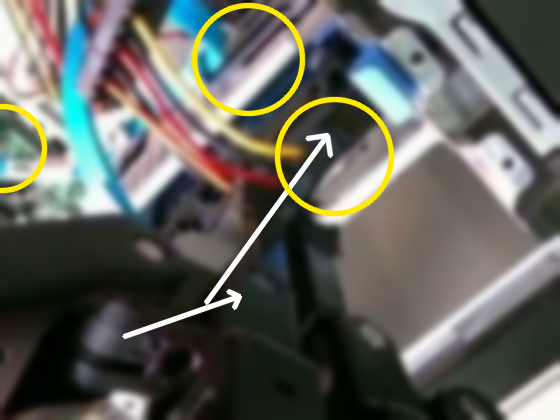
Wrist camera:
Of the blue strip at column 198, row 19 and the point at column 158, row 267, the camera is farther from the blue strip at column 198, row 19.
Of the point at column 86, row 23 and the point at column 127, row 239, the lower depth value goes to the point at column 127, row 239.
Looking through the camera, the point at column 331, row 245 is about 0.156 meters away.
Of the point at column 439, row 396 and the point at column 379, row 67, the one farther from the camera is the point at column 379, row 67.
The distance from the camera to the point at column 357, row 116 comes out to 0.189 meters.
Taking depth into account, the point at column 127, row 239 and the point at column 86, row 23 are 0.075 meters apart.
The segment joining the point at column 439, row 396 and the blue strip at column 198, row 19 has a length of 0.150 meters.
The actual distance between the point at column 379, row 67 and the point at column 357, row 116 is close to 0.016 meters.
